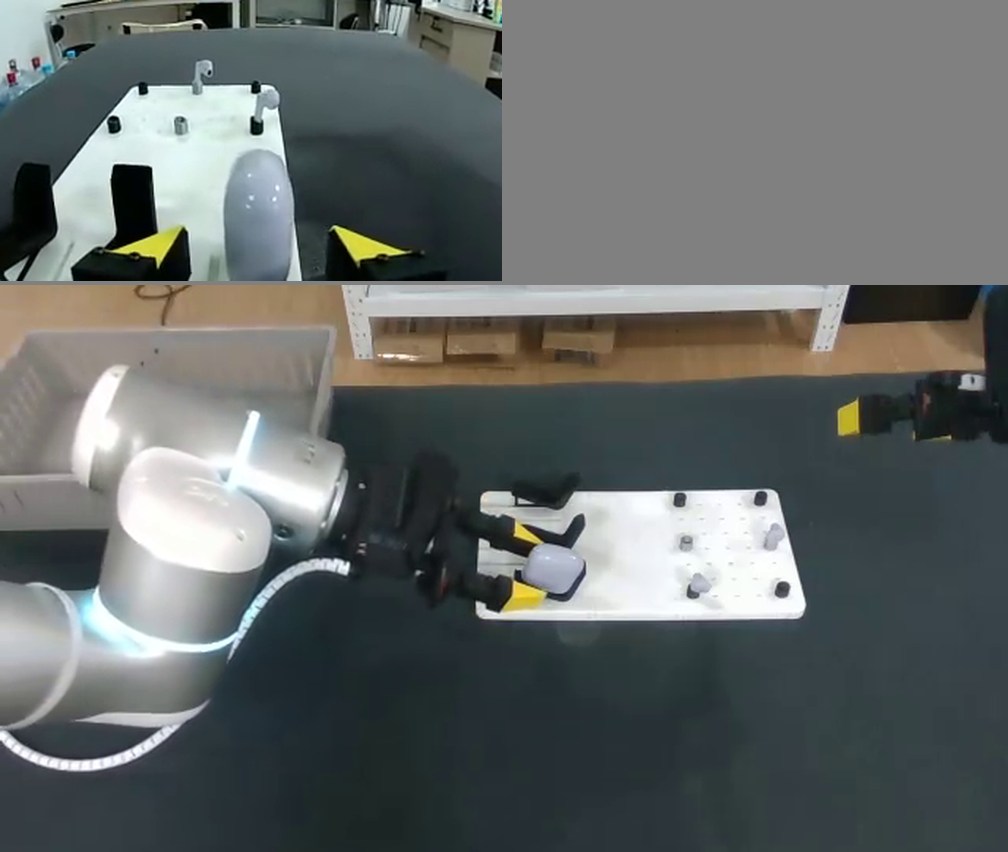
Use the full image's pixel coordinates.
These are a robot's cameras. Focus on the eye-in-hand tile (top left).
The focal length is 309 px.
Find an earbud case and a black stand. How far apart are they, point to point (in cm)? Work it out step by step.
Earbud case: at (258, 215), depth ≈ 8.9 cm
Black stand: at (133, 194), depth ≈ 13.2 cm
Offset in the image plane ≈ 5.8 cm
Depth offset = 13.2 - 8.9 = 4.3 cm
Straight-line distance = √(offset in the image plane² + depth offset²) = √(5.8² + 4.3²) = 7.2 cm
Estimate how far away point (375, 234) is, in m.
0.156
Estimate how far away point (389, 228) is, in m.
0.159
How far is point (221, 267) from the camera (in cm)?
13.3
